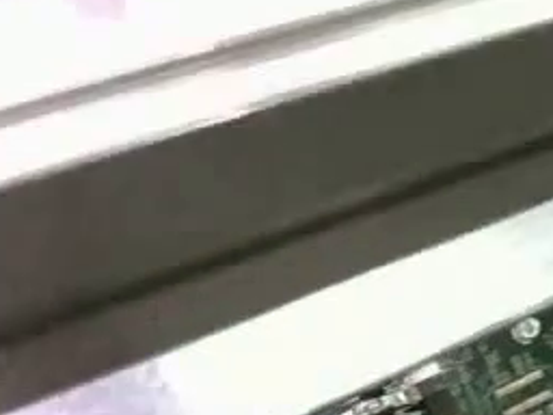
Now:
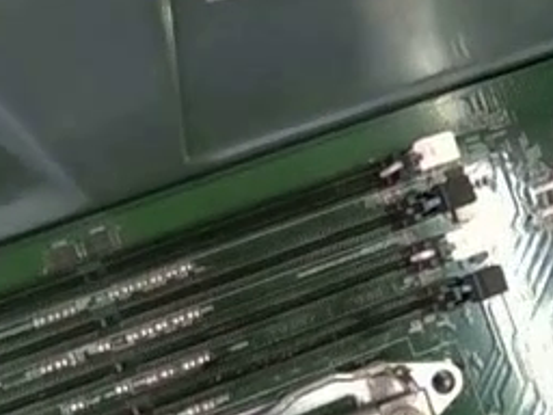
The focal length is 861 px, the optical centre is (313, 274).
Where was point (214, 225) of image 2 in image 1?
out of view
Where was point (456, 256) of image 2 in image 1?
out of view
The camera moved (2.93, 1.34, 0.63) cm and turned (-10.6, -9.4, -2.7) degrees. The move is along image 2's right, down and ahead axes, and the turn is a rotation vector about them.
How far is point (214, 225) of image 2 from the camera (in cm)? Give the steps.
Same point in image 1: out of view, so can't triangulate
Estimated depth ≈ 19.1 cm
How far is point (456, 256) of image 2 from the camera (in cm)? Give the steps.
Same point in image 1: out of view, so can't triangulate
Estimated depth ≈ 18.6 cm
